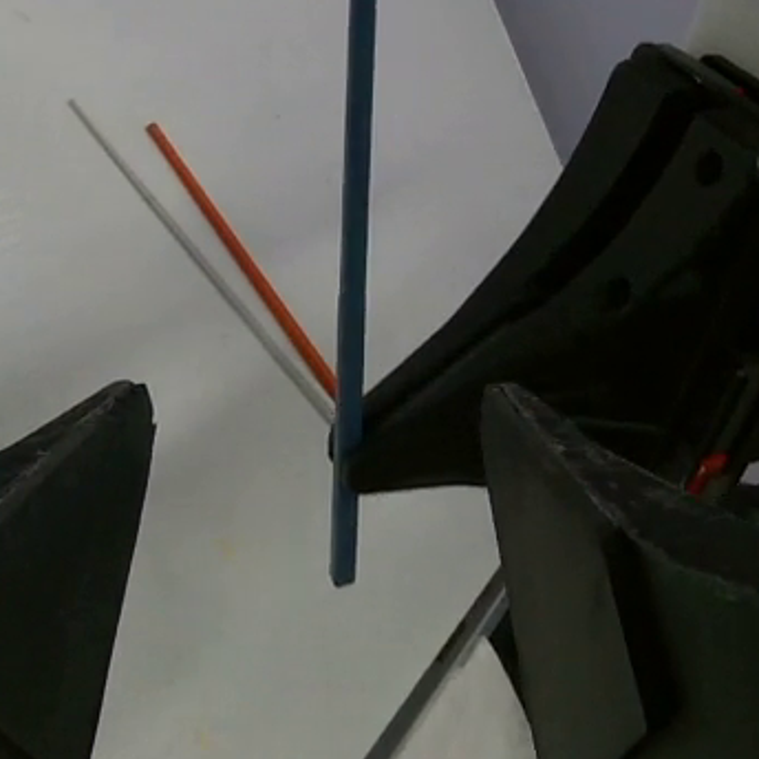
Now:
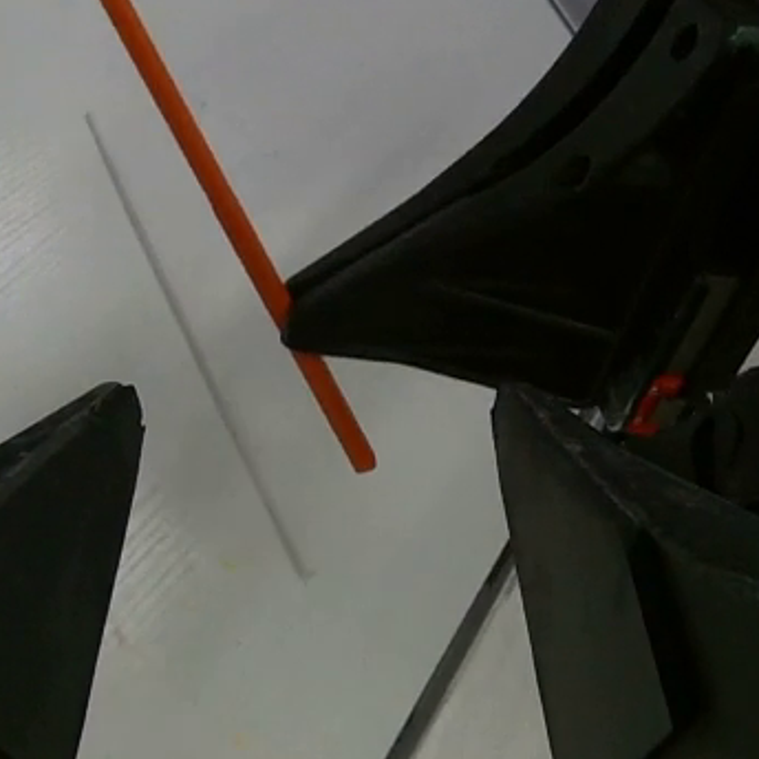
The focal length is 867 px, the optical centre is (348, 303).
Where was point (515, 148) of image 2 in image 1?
moved
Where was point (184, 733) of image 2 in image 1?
[154, 712]
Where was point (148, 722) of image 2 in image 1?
[123, 688]
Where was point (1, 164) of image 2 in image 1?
[106, 95]
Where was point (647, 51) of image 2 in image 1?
moved
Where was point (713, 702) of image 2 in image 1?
on the gripper
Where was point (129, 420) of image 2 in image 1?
on the gripper
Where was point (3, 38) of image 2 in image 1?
out of view
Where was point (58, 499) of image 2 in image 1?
on the gripper
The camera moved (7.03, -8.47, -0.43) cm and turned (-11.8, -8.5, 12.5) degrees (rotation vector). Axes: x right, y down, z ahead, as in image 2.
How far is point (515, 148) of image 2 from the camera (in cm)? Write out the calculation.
In image 1: it moved, so can't triangulate
Depth by eye ≈ 19.6 cm
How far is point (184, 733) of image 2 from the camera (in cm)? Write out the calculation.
In image 1: (154, 712)
Lens distortion: small
Corrected for the turn = (154, 712) rotated by (11.8, 8.5, -12.5) degrees = (360, 523)
Disparity in y = 523 - 733 = -210 px
Pixels from centre = 523 - 303 = 220 px
Depth = (focal length × move down - pixels from centre × move ahead) / disparity = (867 × (-8.47) - 220 × (-0.43)) / (-210) = (-7343.49 - (-94.6)) / (-210) = -7248.89 / (-210) = 34.5 cm
